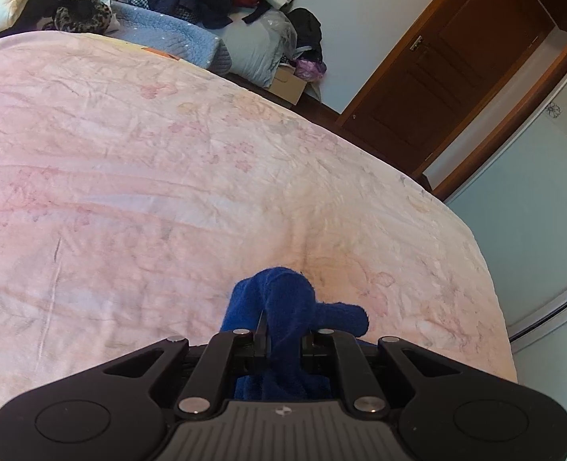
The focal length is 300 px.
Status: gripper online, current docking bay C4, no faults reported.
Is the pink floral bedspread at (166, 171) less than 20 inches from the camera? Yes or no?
Yes
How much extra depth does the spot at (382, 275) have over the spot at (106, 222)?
5.9 inches
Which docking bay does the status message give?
C4
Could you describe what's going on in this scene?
A black gripper is at the bottom of the view, with a bunched-up piece of cloth between its jaws, above a bed covered in a pale, faintly patterned sheet. Beyond the bed there is a closed door, along with a cardboard box, bags and a pile of clothes or fabric.
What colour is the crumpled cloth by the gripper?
Dark blue
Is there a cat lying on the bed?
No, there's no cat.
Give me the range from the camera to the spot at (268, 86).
64.5 inches
